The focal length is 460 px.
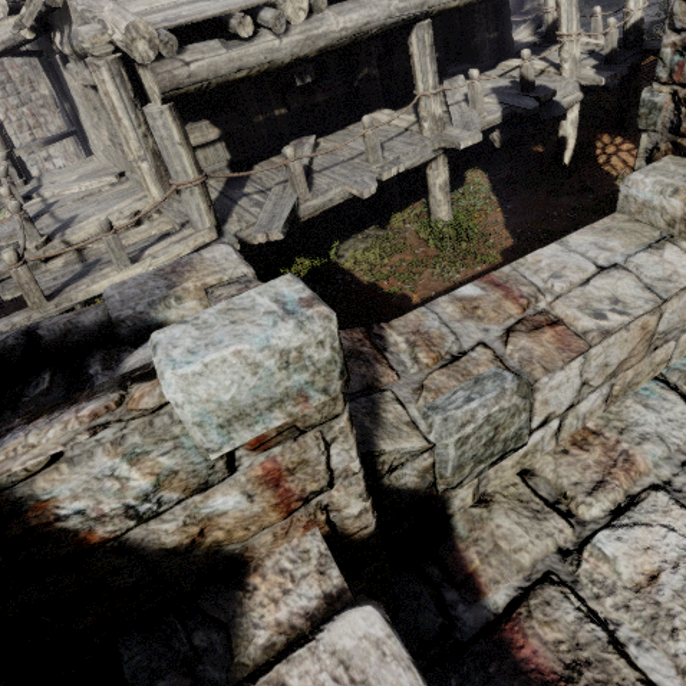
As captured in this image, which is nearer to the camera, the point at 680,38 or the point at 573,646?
the point at 573,646

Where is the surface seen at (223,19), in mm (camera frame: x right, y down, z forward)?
(-1635, -4436, 6199)

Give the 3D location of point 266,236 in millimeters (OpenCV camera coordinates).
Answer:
(-1104, -1552, 6622)

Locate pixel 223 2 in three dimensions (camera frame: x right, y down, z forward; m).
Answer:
(-1.63, -4.66, 6.18)

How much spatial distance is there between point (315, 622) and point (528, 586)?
61.4 inches

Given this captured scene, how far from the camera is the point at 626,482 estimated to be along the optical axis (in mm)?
2863

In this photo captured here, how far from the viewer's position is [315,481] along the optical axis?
1.57 meters

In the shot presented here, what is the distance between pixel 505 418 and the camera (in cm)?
249

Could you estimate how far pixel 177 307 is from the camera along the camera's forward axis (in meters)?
2.00

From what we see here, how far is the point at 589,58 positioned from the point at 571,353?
11.8 metres

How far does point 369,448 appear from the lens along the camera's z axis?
6.98ft

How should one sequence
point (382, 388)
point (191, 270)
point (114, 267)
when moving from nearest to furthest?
point (191, 270), point (382, 388), point (114, 267)

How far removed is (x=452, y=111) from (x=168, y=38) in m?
5.50

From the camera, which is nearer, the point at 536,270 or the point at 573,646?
the point at 573,646

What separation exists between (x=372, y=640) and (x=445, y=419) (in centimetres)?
121

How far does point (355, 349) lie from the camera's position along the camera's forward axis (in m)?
2.62

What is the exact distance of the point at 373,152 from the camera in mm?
7713

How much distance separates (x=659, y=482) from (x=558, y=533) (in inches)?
28.8

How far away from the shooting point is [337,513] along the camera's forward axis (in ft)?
5.68

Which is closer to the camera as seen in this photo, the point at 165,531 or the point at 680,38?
the point at 165,531

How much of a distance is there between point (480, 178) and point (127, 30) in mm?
8514

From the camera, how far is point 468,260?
28.8ft

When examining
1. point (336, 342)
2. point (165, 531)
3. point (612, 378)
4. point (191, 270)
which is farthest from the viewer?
point (612, 378)
